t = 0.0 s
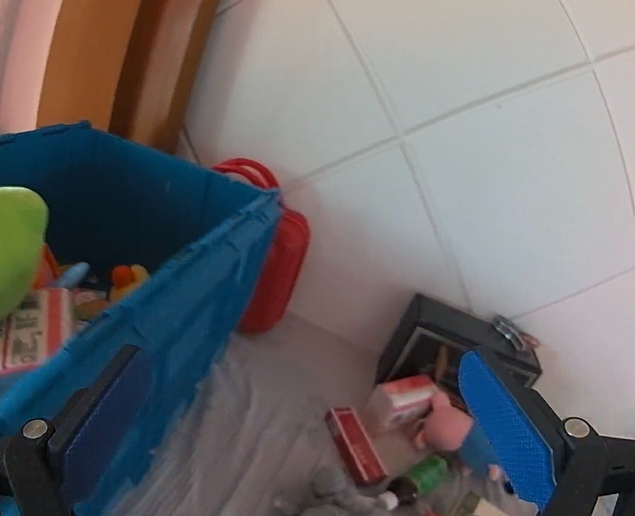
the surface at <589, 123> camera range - 51.7 centimeters
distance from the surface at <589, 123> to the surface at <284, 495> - 77.9 centimeters
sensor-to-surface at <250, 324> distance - 66.4 centimeters
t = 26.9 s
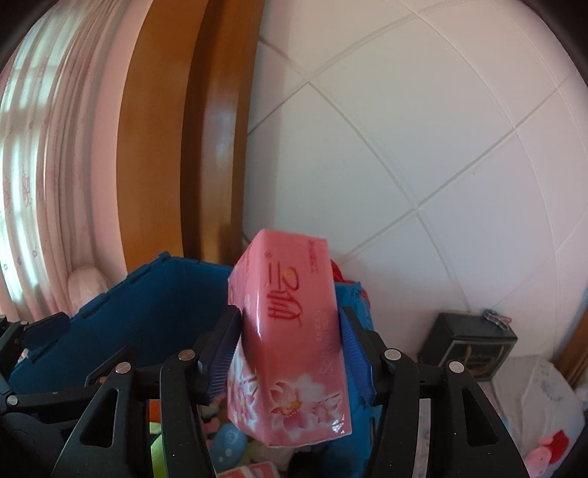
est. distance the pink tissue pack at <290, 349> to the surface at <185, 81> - 53.7 centimeters
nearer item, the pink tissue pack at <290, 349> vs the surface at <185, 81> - the pink tissue pack at <290, 349>
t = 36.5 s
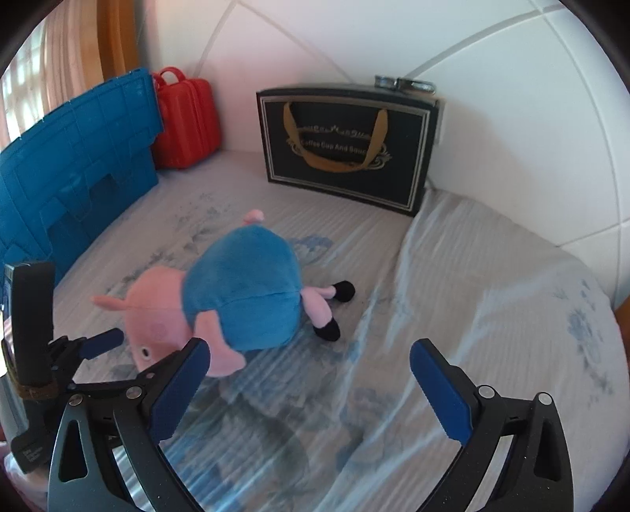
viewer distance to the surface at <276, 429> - 16.6 centimeters
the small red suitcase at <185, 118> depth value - 40.8 centimeters
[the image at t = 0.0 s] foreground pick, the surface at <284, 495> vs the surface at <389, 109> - the surface at <284, 495>
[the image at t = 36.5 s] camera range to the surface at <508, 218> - 33.3 centimeters
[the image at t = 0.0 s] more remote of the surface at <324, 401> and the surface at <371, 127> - the surface at <371, 127>
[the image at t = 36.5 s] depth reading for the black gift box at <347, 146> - 31.6 centimeters
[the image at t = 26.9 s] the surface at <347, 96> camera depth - 42.1 centimeters
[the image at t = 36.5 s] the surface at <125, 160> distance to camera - 33.6 centimeters
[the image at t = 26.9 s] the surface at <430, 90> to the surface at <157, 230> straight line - 75.6 centimeters
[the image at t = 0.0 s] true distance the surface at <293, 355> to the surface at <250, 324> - 9.8 centimeters
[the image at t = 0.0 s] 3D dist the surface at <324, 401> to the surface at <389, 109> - 53.4 centimeters
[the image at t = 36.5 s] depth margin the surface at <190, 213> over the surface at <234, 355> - 24.6 centimeters
